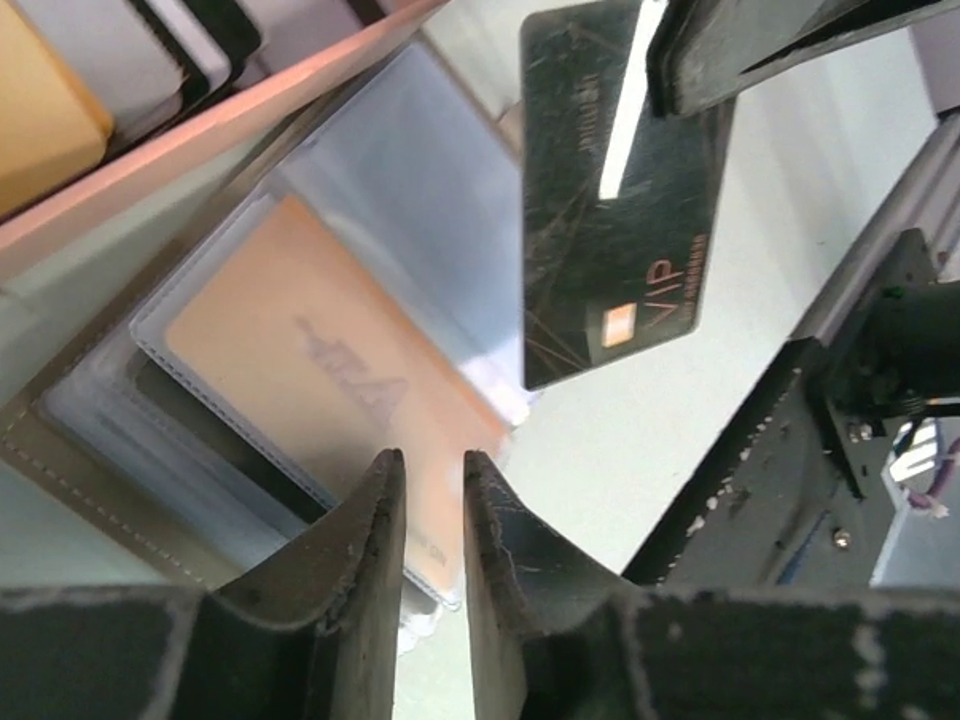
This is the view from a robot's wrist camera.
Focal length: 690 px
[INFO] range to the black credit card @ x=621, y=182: 6 inches.
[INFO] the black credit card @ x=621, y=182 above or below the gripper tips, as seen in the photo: Above.
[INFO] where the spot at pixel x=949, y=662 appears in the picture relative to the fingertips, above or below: Below.
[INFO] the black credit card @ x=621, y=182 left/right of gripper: Right.
